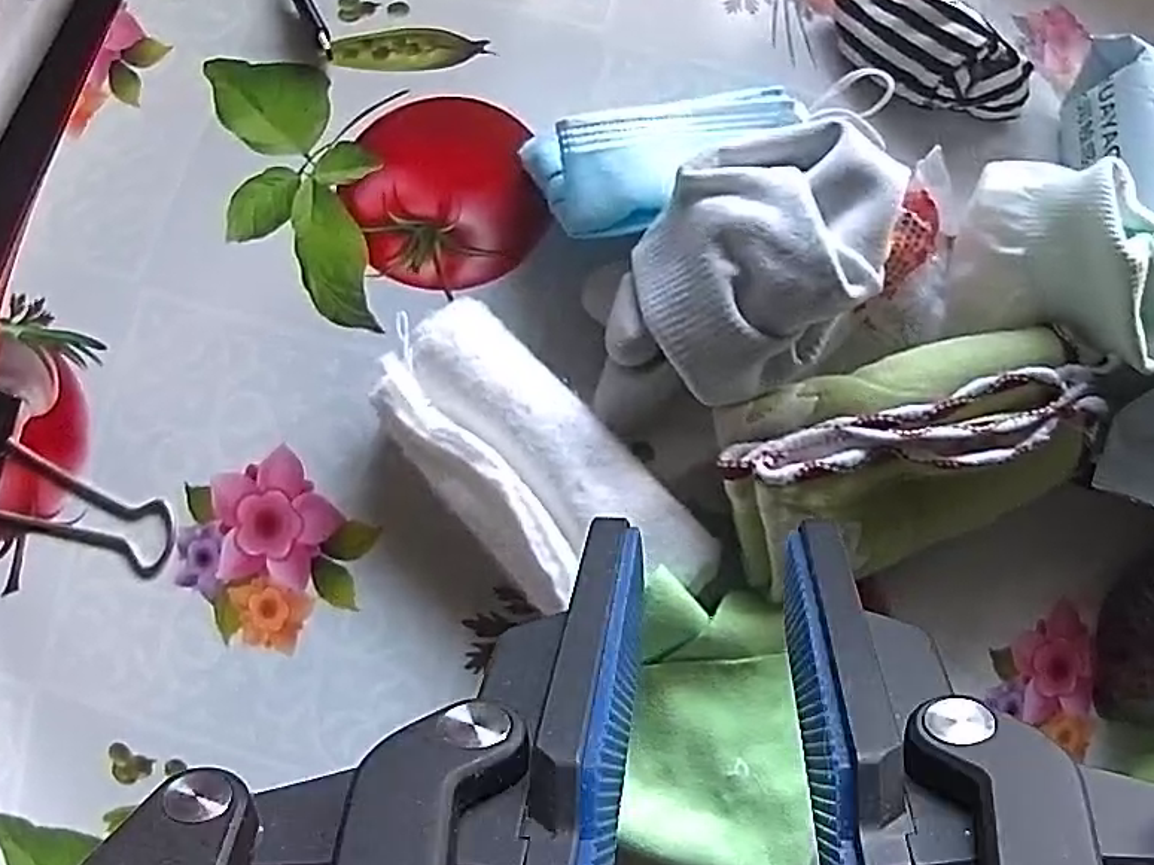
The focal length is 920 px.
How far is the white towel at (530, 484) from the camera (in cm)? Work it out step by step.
Real size ≈ 4.4 cm
Opposite edges: (478, 536), (598, 420)
Size in pixels = √((598 − 478)² + (536 − 420)²) = 167 px
Distance from the camera = focal length × real size ÷ size in pixels = 920 × 4.4 ÷ 167 = 24.2 cm
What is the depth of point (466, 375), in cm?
23.5
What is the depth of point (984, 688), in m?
0.260
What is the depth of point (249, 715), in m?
0.212
